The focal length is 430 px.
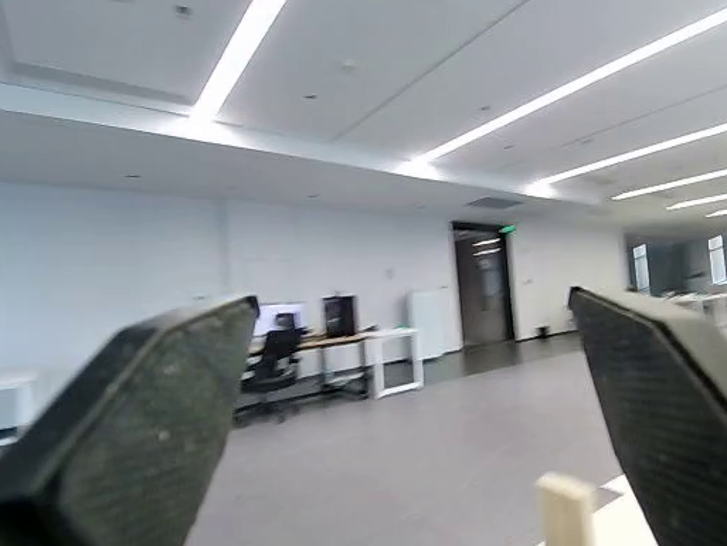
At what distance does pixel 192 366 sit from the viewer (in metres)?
0.07

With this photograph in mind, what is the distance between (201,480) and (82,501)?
0.065 ft

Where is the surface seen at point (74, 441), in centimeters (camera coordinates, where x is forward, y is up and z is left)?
(5.2, -2.0, 3.4)

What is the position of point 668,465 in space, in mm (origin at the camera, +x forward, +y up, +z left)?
(60, -28, -45)

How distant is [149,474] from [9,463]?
0.051 feet

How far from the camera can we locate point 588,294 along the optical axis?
84 mm

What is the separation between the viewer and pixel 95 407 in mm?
55

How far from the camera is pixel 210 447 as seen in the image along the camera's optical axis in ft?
0.24

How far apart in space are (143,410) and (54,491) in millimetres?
13

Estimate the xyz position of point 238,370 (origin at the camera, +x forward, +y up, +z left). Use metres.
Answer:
(0.087, -0.020, 0.025)

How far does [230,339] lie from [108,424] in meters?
0.03

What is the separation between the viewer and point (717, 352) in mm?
58

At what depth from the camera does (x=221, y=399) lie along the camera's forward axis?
7.8 centimetres

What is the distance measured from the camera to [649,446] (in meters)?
0.06

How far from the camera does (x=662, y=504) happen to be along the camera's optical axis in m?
0.06

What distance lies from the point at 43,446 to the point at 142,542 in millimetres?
18

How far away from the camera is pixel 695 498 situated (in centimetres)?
5.5
